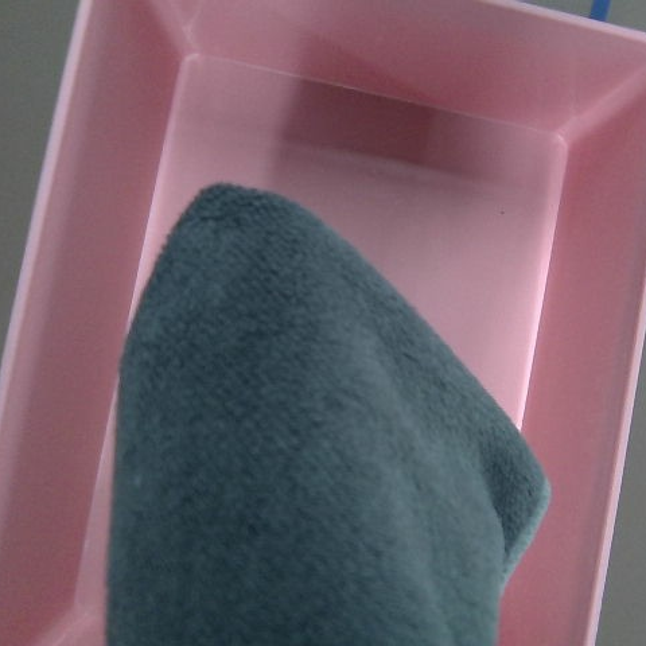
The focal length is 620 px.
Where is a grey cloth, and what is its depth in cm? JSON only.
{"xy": [323, 487], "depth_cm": 11.4}
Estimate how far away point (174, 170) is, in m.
0.334
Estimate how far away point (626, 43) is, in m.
0.269
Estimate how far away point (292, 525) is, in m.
0.109
